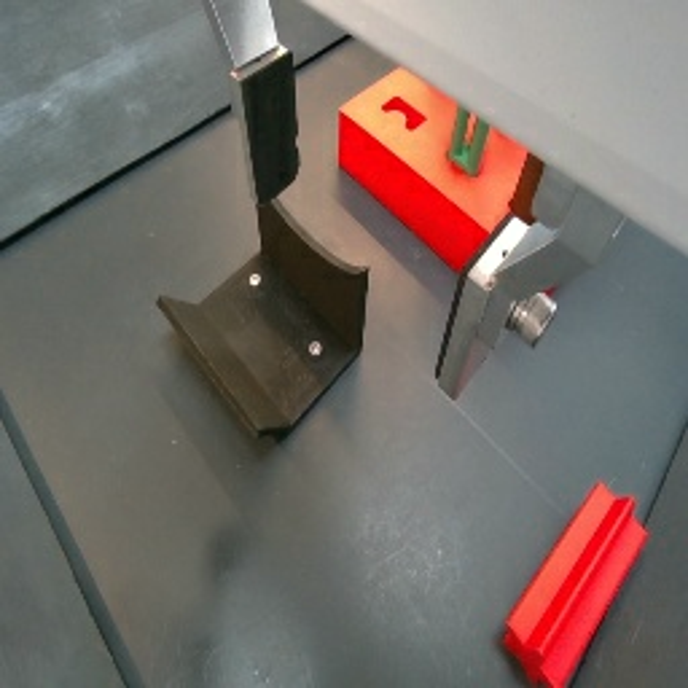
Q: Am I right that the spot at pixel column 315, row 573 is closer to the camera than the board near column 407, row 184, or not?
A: yes
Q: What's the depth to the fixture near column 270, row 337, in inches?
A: I'd say 13 inches.
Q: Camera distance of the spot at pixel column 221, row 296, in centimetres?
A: I'd say 36 centimetres.
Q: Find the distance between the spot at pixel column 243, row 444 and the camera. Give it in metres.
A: 0.30 metres.
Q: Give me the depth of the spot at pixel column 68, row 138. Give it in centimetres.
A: About 40 centimetres from the camera.
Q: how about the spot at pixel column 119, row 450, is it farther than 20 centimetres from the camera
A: yes
